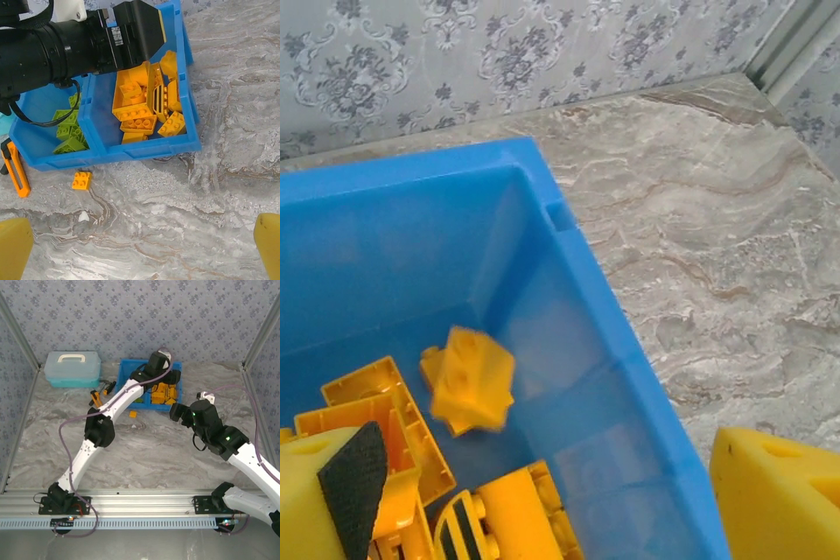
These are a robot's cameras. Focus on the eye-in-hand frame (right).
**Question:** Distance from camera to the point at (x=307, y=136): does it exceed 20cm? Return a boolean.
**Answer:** True

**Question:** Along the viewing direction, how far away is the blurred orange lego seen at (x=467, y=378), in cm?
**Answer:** That's 20.3cm.

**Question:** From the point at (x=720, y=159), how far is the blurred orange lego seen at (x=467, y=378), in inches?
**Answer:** Estimated: 11.4in.

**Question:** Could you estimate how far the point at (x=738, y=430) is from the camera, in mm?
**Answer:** Maybe 86mm.

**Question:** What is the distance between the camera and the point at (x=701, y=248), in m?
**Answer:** Roughly 0.331m from the viewpoint.

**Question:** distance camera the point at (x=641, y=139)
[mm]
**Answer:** It's about 367mm away.

